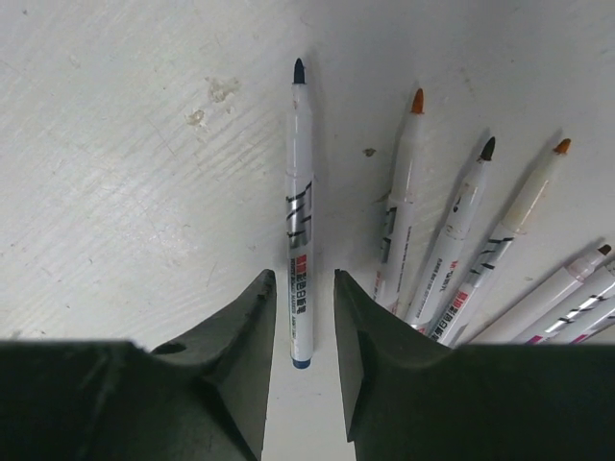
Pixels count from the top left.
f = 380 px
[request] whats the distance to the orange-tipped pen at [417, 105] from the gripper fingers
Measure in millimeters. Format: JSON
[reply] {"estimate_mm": 75}
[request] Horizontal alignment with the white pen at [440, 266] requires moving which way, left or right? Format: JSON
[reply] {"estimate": "right"}
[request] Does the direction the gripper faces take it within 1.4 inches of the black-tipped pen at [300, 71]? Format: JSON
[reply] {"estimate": false}
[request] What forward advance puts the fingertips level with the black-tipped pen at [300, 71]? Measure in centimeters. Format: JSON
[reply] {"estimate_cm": 2.9}
